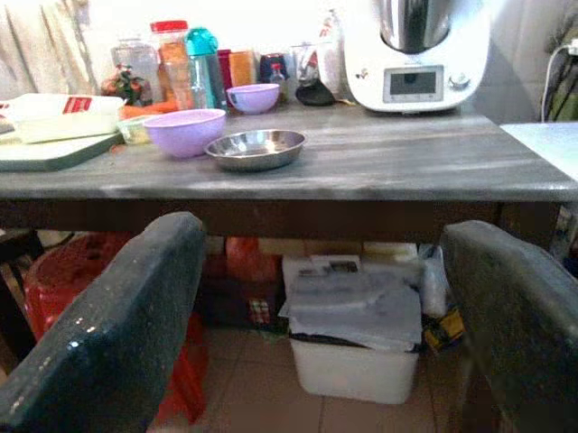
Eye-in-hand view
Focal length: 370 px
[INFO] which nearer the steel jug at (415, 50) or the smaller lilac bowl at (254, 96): The steel jug
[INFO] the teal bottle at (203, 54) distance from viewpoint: 825 mm
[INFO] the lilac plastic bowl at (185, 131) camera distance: 571 mm
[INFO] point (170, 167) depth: 575 mm
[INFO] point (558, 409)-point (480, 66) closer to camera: Point (558, 409)
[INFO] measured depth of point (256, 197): 464 mm
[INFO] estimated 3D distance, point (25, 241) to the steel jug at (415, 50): 1119 mm
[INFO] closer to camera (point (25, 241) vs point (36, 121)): Point (36, 121)
